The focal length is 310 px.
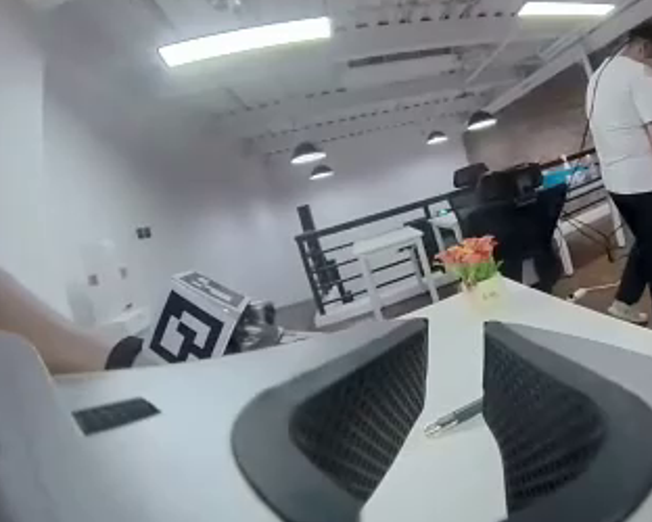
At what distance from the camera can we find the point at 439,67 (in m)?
3.530

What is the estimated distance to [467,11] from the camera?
2502mm

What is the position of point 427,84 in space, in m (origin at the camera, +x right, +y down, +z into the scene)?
(1.396, -2.637, 4.111)

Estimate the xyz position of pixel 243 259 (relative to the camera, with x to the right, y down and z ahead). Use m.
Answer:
(-1.211, 0.007, 5.050)

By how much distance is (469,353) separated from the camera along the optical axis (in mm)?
678

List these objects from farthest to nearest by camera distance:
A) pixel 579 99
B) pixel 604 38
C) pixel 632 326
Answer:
pixel 579 99 → pixel 604 38 → pixel 632 326

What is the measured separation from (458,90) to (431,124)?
2.380 ft

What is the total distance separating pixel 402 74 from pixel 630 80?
141.07 inches

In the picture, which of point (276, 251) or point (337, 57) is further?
point (276, 251)

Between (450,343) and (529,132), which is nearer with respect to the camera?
(450,343)

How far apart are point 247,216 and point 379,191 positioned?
2.128 meters

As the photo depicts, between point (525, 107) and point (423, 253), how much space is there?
11.825 feet

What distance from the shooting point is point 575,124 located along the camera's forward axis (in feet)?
12.280

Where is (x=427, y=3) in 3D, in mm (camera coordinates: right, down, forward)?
(819, -2530, 2347)

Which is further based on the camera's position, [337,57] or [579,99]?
[579,99]

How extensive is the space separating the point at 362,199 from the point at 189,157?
2522 mm

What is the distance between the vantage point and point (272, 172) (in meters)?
5.192

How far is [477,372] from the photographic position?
0.604 m

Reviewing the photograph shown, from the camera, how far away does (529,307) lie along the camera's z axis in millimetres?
722

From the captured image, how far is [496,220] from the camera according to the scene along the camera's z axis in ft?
4.092

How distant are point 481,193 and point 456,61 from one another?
3.252m

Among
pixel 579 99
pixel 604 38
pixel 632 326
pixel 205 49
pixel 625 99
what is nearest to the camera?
pixel 632 326

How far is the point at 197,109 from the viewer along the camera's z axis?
14.127 ft
